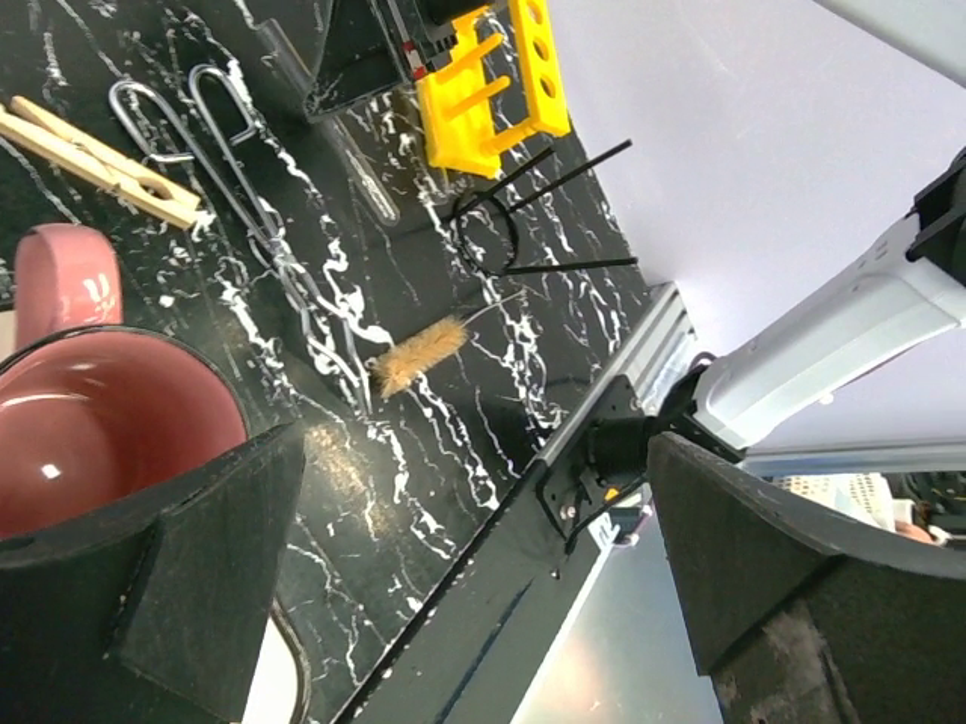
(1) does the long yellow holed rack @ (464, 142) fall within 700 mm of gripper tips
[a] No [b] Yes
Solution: b
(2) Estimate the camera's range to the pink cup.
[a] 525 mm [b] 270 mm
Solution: b
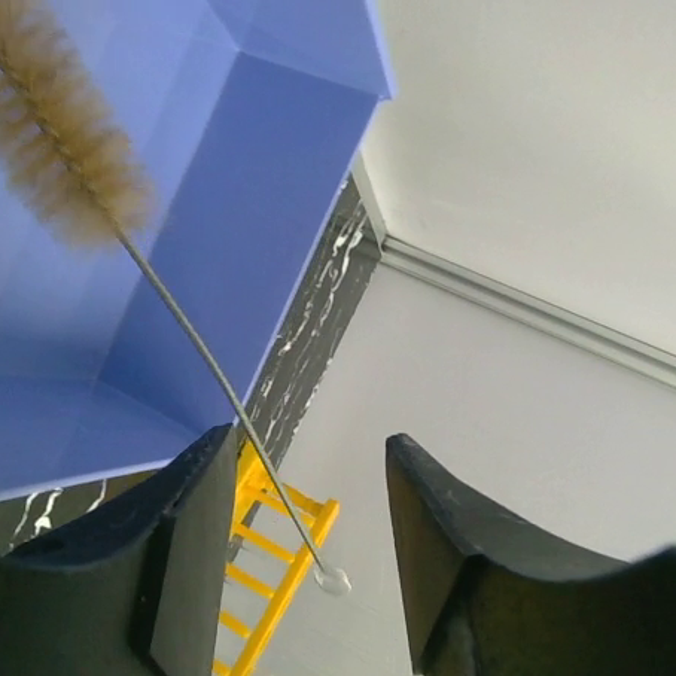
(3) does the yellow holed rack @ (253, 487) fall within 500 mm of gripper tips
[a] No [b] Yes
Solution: b
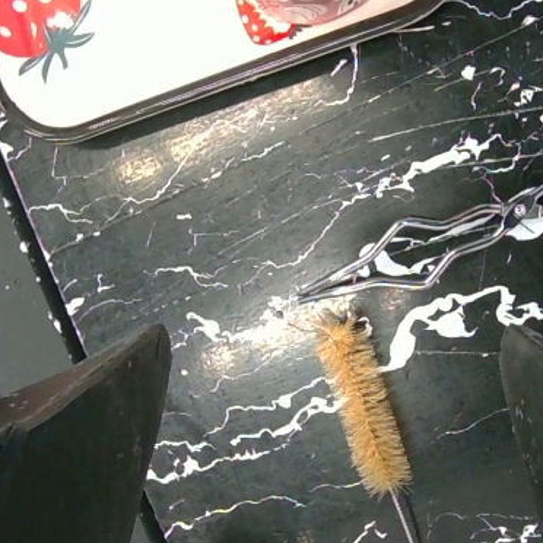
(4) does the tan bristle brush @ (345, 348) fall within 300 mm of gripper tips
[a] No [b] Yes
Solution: b
